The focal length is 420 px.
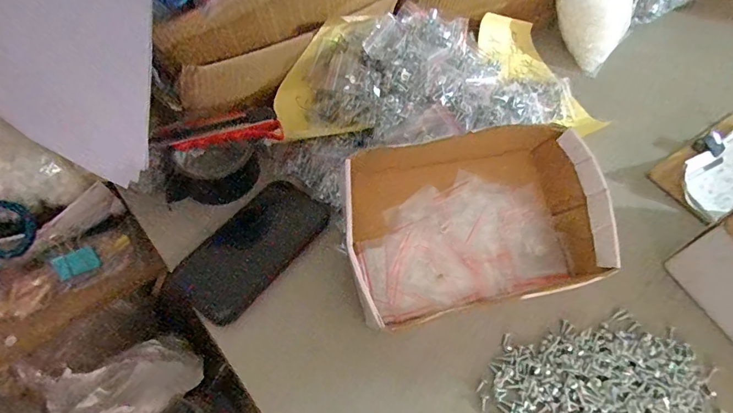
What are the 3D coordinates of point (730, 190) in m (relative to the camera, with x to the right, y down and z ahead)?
(0.453, -0.020, 0.518)

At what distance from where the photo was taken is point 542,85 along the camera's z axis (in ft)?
1.951

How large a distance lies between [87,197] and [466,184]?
437mm

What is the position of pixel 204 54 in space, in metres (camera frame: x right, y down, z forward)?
(-0.160, -0.150, 0.413)

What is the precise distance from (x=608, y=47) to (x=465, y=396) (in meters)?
0.578

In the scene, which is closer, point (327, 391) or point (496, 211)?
point (327, 391)

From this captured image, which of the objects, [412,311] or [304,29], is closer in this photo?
[412,311]

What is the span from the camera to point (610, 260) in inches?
15.35

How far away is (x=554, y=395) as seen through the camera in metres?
0.371

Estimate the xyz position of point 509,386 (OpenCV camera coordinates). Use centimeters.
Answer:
(12.9, 16.2, 37.6)

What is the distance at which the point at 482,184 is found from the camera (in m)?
0.461

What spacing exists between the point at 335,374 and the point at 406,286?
10.4 cm

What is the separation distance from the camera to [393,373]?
380mm

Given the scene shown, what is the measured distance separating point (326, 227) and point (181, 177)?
0.175 meters

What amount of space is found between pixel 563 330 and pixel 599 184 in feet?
0.485

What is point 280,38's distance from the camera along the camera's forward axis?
45.4 centimetres

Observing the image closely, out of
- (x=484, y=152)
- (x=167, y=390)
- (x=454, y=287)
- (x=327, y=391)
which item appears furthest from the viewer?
(x=167, y=390)

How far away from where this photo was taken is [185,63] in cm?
41.0

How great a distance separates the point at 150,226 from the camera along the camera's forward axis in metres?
0.456

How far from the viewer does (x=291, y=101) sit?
52.5 cm

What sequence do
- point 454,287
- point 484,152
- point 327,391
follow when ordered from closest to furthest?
1. point 327,391
2. point 454,287
3. point 484,152

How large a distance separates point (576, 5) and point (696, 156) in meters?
0.273
